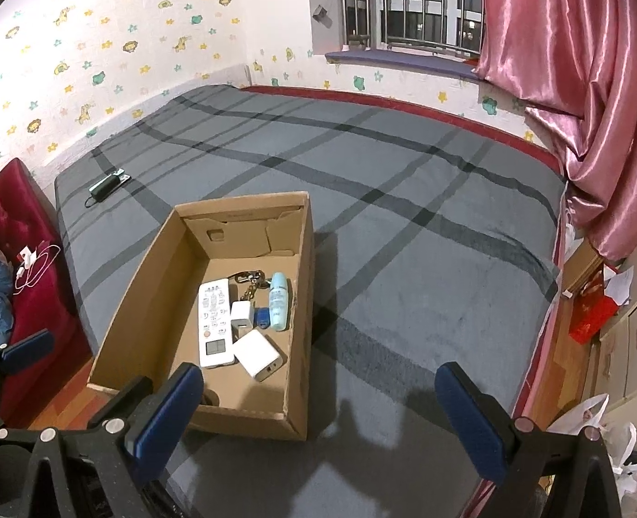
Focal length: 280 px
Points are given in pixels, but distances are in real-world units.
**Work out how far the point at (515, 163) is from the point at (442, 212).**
around 39.8cm

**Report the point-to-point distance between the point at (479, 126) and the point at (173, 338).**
around 131.7cm

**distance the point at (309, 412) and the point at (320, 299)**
around 16.1cm

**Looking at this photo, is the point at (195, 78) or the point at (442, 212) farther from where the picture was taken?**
the point at (195, 78)

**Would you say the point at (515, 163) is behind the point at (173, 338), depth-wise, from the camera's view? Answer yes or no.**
yes

